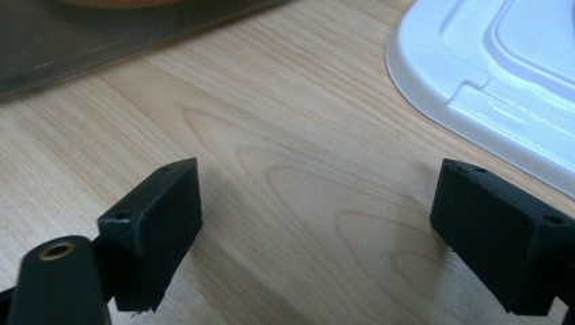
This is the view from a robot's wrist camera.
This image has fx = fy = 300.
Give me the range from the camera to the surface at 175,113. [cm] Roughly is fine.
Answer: about 12 cm
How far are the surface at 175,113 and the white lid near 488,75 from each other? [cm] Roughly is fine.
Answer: about 13 cm
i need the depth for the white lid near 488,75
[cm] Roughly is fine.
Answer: about 12 cm
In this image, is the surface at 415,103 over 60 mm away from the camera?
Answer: yep
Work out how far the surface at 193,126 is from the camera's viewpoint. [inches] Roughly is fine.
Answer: about 5 in
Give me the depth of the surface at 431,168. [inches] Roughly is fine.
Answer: about 4 in
